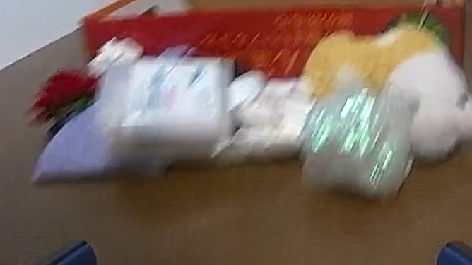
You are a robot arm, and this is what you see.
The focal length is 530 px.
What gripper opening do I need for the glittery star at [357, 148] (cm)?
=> I'd say 6.0 cm.
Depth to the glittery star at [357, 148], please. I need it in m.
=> Looks like 0.272 m.
